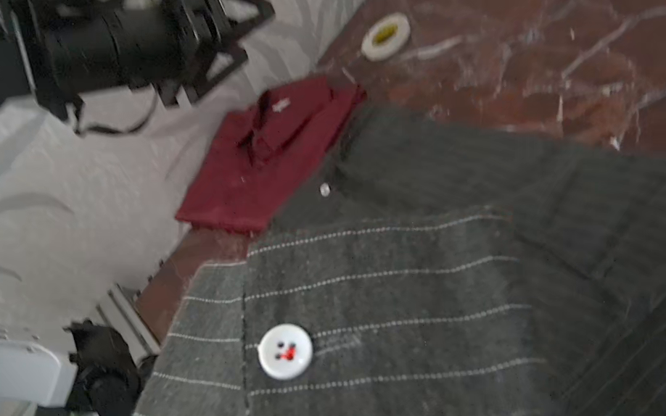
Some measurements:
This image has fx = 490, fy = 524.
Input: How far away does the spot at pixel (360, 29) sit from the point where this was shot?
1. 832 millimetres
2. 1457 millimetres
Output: 1. 832 millimetres
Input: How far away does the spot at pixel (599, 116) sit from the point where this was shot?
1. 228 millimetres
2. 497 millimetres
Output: 2. 497 millimetres
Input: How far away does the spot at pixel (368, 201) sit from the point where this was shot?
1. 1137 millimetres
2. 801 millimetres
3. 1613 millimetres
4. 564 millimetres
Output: 4. 564 millimetres
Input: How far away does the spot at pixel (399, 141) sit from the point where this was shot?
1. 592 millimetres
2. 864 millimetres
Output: 1. 592 millimetres
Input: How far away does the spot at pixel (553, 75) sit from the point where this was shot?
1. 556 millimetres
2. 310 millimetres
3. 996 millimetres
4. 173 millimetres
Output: 1. 556 millimetres
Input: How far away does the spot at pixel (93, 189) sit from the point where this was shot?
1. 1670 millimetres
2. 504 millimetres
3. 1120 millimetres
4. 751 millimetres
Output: 4. 751 millimetres
